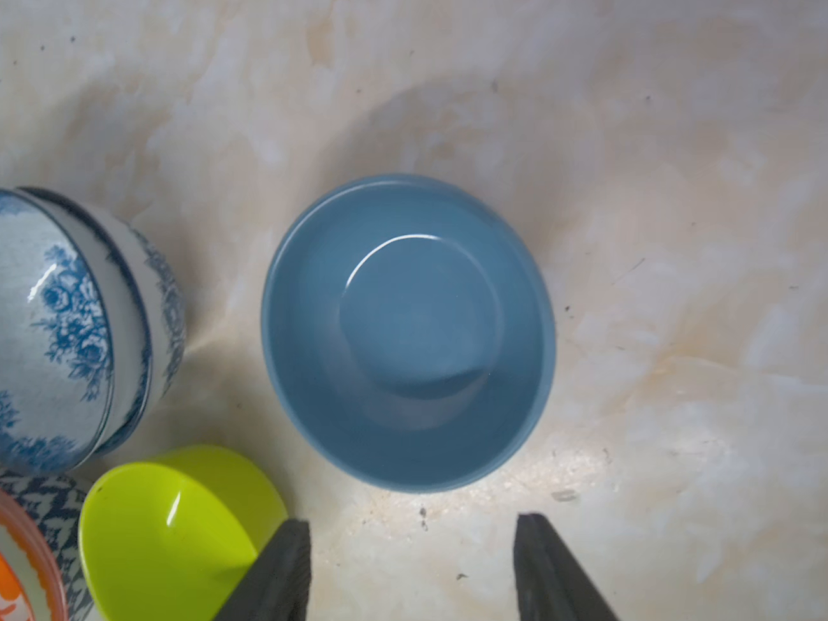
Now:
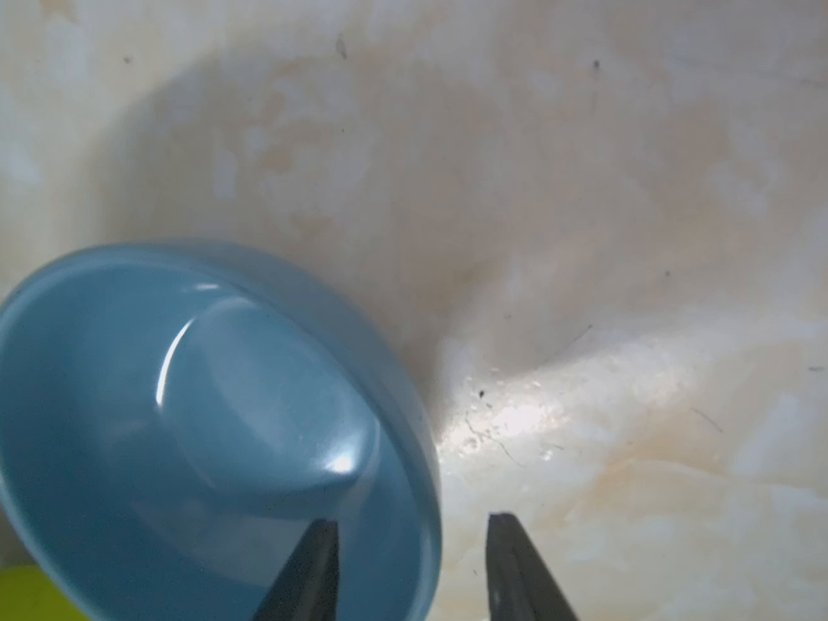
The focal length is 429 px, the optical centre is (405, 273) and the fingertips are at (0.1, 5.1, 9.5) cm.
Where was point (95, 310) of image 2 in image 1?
[344, 226]
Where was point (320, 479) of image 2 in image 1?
[449, 372]
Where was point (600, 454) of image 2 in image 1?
[649, 353]
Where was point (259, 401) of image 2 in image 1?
[412, 312]
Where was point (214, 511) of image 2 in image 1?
[372, 391]
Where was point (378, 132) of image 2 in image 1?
[512, 134]
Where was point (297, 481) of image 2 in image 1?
[432, 373]
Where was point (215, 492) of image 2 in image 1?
[371, 381]
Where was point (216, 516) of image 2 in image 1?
[374, 393]
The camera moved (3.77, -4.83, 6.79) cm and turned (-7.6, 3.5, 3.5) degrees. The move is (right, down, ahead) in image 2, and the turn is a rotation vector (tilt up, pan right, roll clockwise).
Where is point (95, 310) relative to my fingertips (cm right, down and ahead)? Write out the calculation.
In image 1: (344, 226)
Lens distortion: small
Without the rotation = (344, 226) rotated by (7.6, -3.5, -3.5) degrees = (311, 171)
Shift in x = 311 - 95 = 216 px
Pixels from centre = 311 - 405 = -94 px
Depth = (focal length * move right - pixels from centre * move ahead) / shift = (429 * 3.77 - (-94) * 6.79) / 216 = (1617.33 - (-638.26)) / 216 = 2255.59 / 216 = 10.4 cm
Right of the camera = (x - centre x) * depth / focal length = (95 - 405) * 10.4 / 429 = -7.5 cm
Down from the camera = (y - centre y) * depth / focal length = (310 - 273) * 10.4 / 429 = 0.9 cm
From the fingertips = (right, down, depth) - fingertips = (-7.5, 0.9, 10.4) - (0.1, 5.1, 9.5) = (-7.6, -4.2, 0.9) cm
Between the fingers? no
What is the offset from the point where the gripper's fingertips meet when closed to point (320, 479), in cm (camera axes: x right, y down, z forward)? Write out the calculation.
In image 1: (449, 372)
Lens distortion: small
Without the rotation = (449, 372) rotated by (7.6, -3.5, -3.5) degrees = (426, 311)
Shift in y = 311 - 479 = -168 px
Pixels from centre = 311 - 273 = 38 px
Depth = (focal length * move down - pixels from centre * move ahead) / shift = (429 * (-4.83) - 38 * 6.79) / (-168) = (-2072.07 - 258.02) / (-168) = -2330.09 / (-168) = 13.9 cm
Right of the camera ~ -2.8 cm
Down from the camera ~ 6.2 cm
From the fingertips = (right, down, depth) - fingertips = (-2.8, 6.2, 13.9) - (0.1, 5.1, 9.5) = (-2.9, 1.1, 4.4) cm
Between the fingers? no
